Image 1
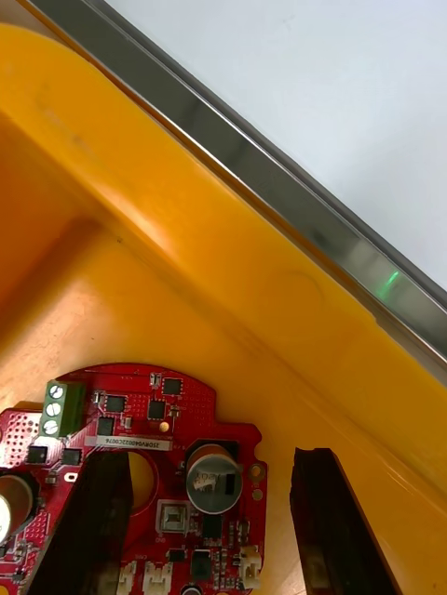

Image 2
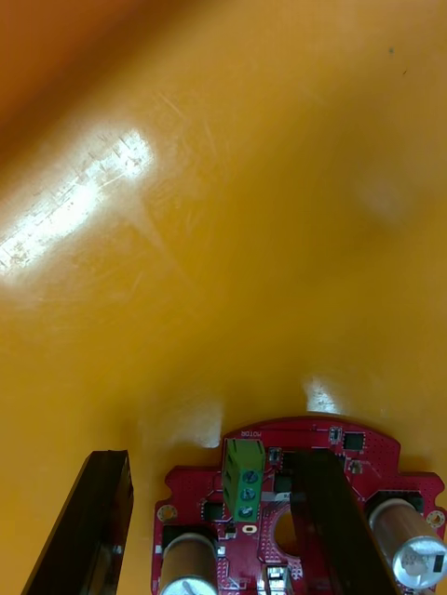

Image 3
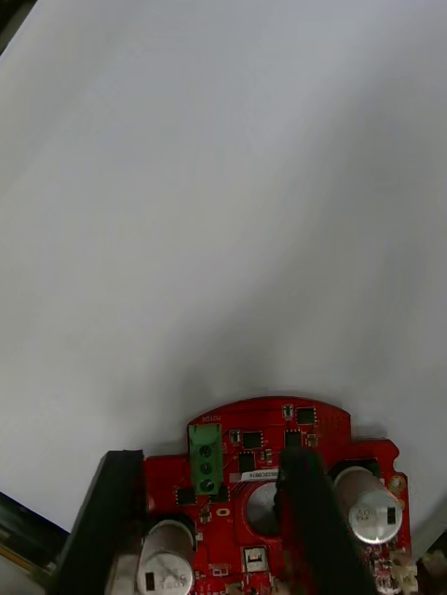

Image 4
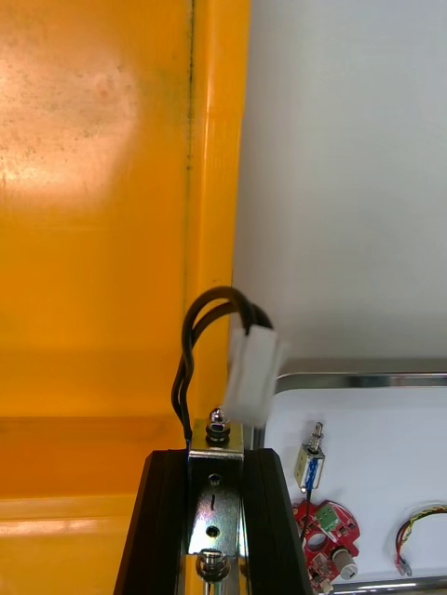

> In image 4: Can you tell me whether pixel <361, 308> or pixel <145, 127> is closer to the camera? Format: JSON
{"estimate": "pixel <145, 127>"}
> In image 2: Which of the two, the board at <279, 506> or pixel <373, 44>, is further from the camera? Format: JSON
{"estimate": "board at <279, 506>"}
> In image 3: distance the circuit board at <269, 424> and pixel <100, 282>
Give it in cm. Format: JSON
{"estimate_cm": 7.1}
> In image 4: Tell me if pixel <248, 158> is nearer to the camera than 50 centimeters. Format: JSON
{"estimate": true}
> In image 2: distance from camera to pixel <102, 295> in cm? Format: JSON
{"estimate_cm": 9.5}
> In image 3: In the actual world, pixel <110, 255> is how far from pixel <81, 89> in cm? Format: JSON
{"estimate_cm": 4.9}
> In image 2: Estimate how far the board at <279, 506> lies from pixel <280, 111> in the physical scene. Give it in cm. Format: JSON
{"estimate_cm": 10.9}
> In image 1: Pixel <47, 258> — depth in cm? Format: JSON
{"estimate_cm": 12.2}
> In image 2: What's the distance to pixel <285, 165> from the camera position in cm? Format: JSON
{"estimate_cm": 8.8}
